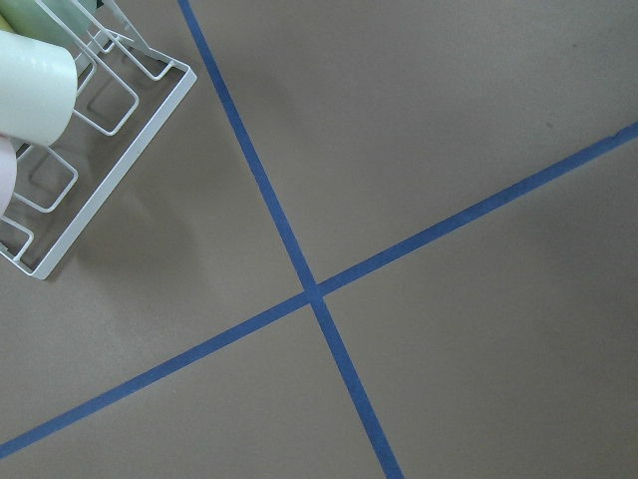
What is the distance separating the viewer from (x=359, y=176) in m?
0.35

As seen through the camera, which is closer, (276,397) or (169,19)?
(276,397)

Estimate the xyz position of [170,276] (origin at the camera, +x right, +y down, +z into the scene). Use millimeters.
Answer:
(-117, 27, 364)

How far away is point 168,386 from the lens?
1.099ft

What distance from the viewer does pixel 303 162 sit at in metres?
0.37

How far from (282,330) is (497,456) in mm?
156

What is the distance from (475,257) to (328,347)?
0.12 metres

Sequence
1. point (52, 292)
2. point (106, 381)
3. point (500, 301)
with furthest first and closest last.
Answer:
1. point (52, 292)
2. point (106, 381)
3. point (500, 301)

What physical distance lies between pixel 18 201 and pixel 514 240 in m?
0.43

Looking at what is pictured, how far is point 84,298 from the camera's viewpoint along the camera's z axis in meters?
0.38

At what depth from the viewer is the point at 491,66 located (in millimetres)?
358

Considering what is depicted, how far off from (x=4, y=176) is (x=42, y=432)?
7.53 inches

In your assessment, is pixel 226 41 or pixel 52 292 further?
pixel 226 41

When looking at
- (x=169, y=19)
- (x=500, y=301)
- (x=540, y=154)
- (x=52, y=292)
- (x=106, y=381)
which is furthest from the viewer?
(x=169, y=19)

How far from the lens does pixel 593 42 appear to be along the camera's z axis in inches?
13.57

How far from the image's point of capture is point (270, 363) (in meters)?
0.32

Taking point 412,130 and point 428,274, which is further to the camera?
point 412,130

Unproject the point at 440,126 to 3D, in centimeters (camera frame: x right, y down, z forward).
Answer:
(9.1, -8.8, 35.2)

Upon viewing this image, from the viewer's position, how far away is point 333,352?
12.40 inches

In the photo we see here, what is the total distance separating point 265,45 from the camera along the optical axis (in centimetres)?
42.1

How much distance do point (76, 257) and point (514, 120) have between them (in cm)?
36.8

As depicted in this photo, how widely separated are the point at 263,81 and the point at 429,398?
0.29m

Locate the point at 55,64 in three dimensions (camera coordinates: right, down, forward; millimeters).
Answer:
(-184, -124, 322)
